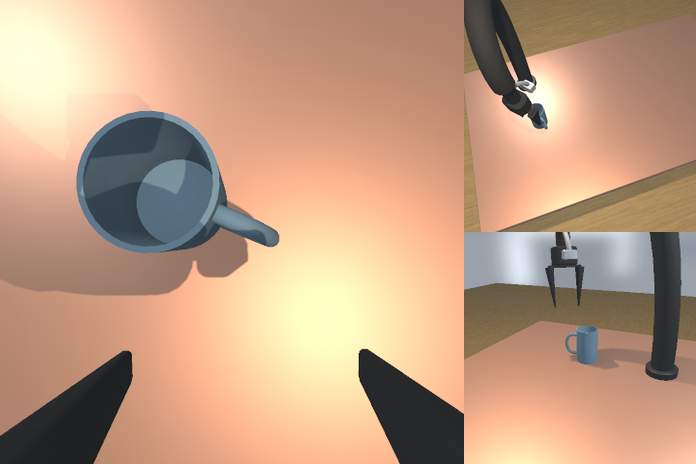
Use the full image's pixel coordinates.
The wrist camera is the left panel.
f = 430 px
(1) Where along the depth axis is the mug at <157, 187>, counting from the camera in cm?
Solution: 29.8 cm
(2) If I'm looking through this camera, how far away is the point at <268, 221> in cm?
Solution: 30.0 cm
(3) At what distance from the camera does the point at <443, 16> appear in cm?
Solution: 30.1 cm
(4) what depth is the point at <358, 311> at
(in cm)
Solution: 29.7 cm
